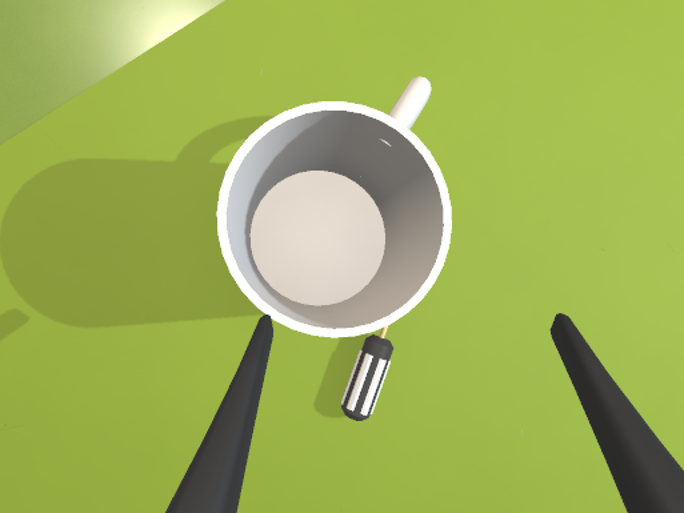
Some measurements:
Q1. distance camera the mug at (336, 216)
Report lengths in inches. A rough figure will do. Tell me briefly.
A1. The camera is separated from the mug at (336, 216) by 10 inches.

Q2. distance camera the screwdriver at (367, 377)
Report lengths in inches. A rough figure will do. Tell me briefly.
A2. The camera is separated from the screwdriver at (367, 377) by 9 inches.

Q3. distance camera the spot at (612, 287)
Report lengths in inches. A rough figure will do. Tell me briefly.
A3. The camera is separated from the spot at (612, 287) by 10 inches.

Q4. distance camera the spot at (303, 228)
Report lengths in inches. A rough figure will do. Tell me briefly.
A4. The camera is separated from the spot at (303, 228) by 9 inches.

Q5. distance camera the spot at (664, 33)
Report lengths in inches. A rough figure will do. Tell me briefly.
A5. The camera is separated from the spot at (664, 33) by 11 inches.

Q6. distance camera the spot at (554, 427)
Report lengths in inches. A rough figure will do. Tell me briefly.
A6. The camera is separated from the spot at (554, 427) by 10 inches.

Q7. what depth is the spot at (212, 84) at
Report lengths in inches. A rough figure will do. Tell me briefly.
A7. In camera coordinates, the spot at (212, 84) has a depth of 9 inches.

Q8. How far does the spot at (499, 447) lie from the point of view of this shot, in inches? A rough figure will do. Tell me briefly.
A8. The spot at (499, 447) has a depth from the camera of 10 inches.

